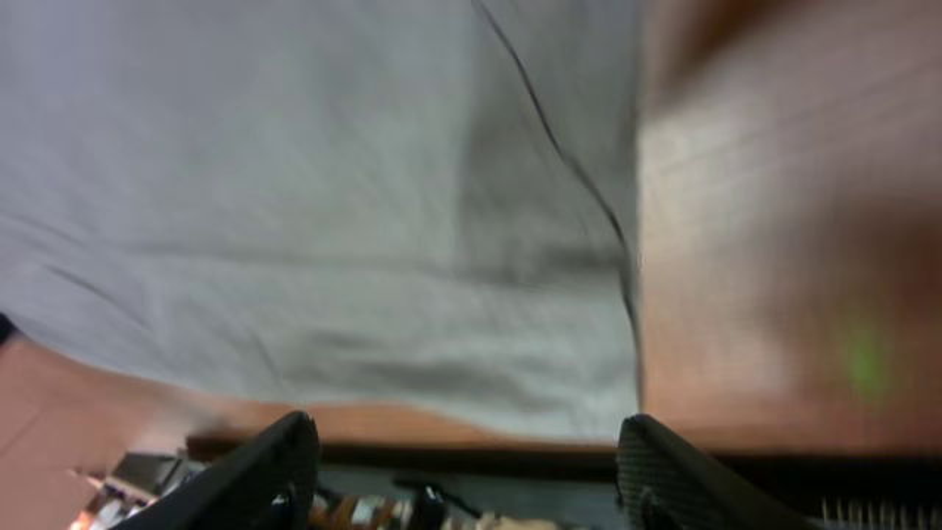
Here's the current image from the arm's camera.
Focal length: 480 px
Operator: How much do I need to move up or down, in my own frame, to center the gripper on the grey cloth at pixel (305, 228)? Answer in a sentence.
Robot: In the wrist camera image, the vertical offset of the grey cloth from the gripper's pointing line is 0.8cm up.
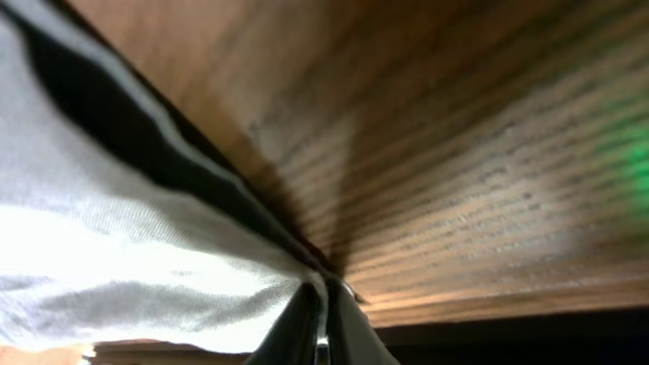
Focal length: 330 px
Operator: How much do I need to move up or down, in my own frame, to center the gripper on the cloth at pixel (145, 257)? Answer in a sentence.
Robot: In the wrist camera image, the vertical offset of the cloth from the gripper's pointing line is 1.6cm up.
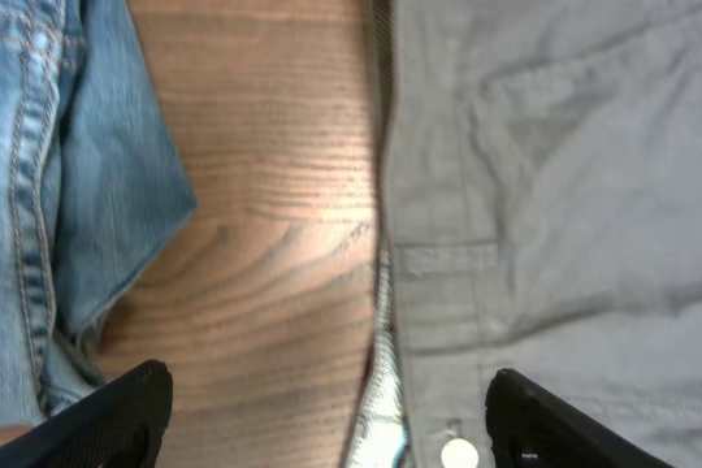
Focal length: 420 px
Operator: How much do I need to move up or down, in my own frame, to center the gripper on the grey fabric at pixel (567, 155)? Answer in a sentence.
Robot: In the wrist camera image, the vertical offset of the grey fabric at pixel (567, 155) from the gripper's pointing line is 1.7cm up.
